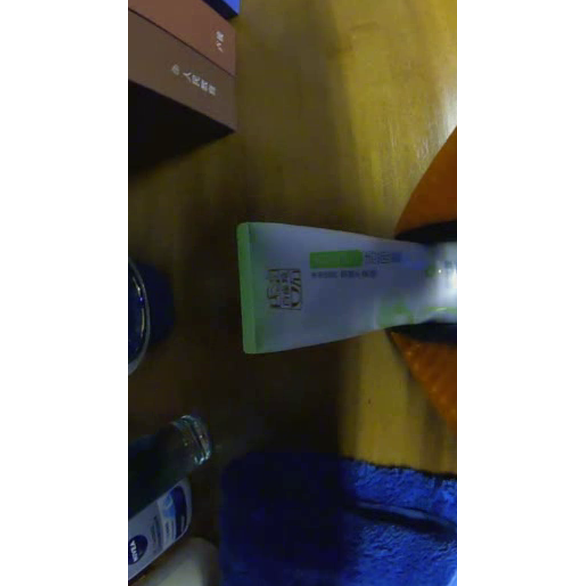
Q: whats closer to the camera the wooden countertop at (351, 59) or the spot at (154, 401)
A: the wooden countertop at (351, 59)
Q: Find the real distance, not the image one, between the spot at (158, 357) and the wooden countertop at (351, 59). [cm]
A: 23 cm
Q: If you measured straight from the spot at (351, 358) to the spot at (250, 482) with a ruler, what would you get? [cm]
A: 8 cm
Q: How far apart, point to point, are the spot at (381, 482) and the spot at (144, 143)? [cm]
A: 24 cm
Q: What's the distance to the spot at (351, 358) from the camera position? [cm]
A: 18 cm
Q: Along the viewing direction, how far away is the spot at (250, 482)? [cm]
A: 16 cm
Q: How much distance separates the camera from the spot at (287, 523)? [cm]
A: 14 cm
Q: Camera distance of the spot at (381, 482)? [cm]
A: 16 cm
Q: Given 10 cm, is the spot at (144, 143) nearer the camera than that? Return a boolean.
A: false
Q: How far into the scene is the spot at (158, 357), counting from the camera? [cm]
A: 24 cm
